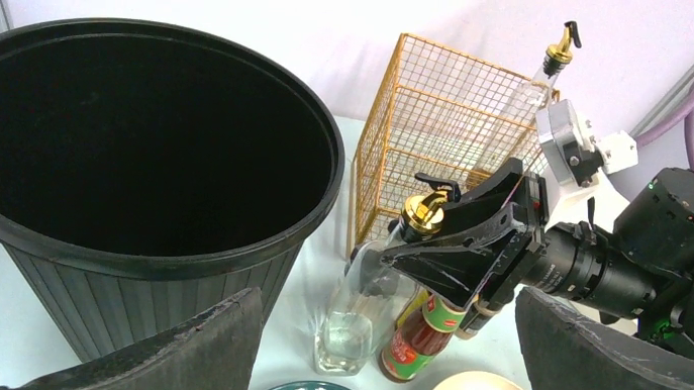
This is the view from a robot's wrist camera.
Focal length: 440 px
forward gripper travel left to the bottle at pixel (420, 338)	0.14 metres
